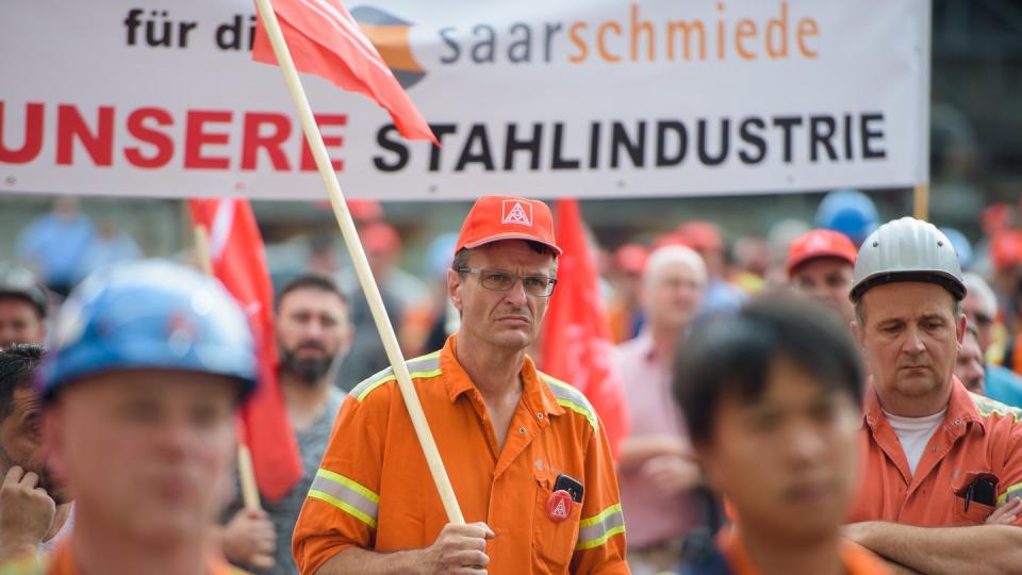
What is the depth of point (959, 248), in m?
21.977
